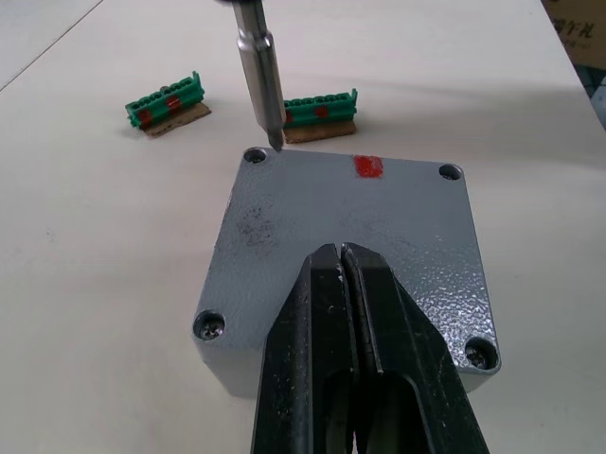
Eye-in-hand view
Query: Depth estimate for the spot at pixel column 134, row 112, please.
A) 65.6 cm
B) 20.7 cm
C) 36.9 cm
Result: B
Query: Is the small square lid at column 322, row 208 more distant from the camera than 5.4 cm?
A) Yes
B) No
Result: A
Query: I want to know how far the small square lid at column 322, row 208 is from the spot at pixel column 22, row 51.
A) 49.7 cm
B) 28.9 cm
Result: B
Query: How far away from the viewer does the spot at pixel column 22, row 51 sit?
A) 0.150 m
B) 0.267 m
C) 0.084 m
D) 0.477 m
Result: B
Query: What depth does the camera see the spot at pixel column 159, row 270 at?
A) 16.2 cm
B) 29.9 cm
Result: A
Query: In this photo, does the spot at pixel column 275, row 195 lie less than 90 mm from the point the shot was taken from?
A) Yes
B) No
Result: B
